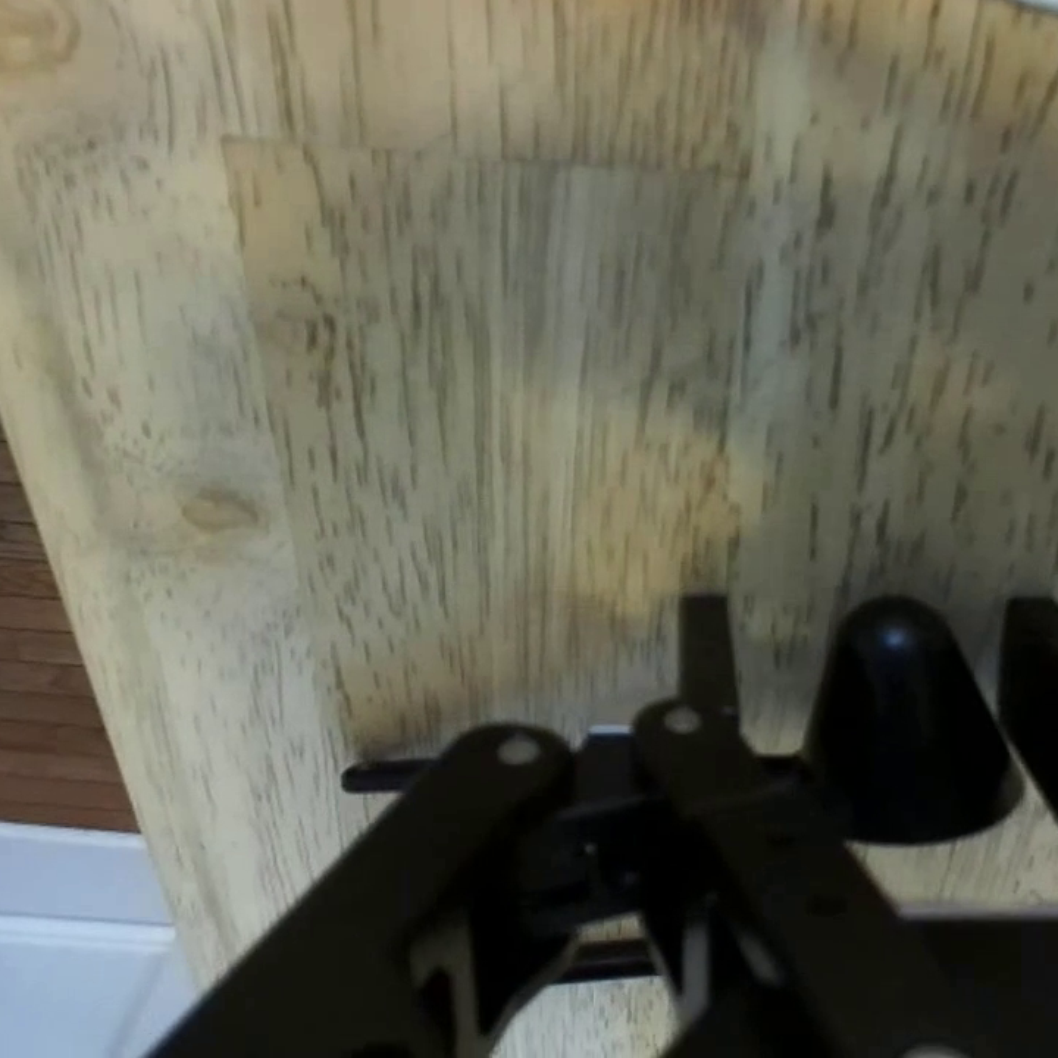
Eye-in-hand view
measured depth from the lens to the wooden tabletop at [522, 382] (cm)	15
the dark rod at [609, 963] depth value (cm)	22
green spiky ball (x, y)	not in this picture
